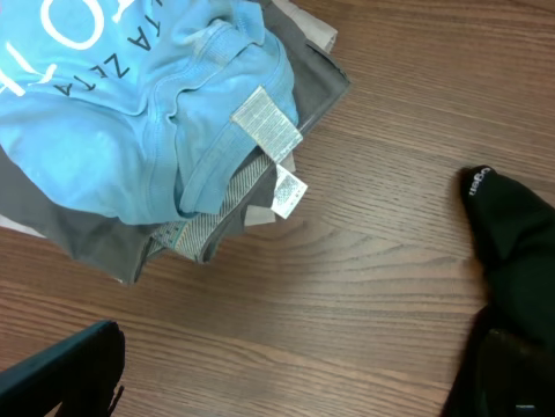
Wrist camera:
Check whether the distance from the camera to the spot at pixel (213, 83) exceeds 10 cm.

Yes.

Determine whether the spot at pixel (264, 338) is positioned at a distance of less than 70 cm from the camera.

Yes.

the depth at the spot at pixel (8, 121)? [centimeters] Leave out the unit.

25.4

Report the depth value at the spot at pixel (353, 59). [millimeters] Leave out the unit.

352

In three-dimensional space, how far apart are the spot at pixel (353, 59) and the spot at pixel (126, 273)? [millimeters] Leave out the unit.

271

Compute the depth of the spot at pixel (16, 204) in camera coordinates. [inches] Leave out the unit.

11.0

